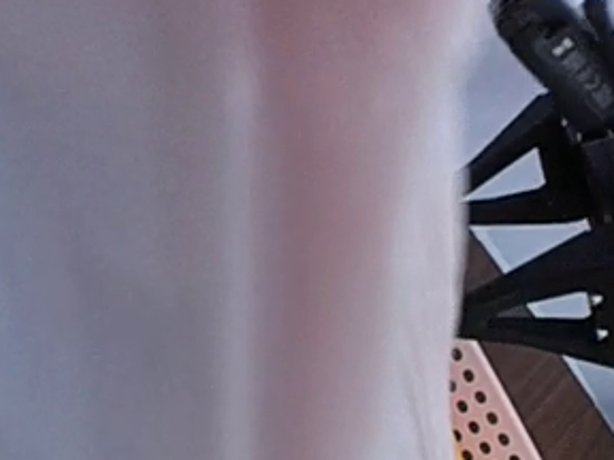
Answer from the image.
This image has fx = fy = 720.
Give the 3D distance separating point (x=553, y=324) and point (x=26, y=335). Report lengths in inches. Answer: Around 7.7 inches.
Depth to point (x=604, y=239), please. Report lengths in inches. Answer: Maybe 9.4 inches.
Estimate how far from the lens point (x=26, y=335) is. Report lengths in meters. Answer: It's 0.172 meters away.
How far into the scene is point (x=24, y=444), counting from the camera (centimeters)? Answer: The depth is 16.8 centimeters.
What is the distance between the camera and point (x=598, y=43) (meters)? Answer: Its depth is about 0.217 meters.
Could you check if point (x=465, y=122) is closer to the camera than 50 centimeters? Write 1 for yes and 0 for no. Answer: 0
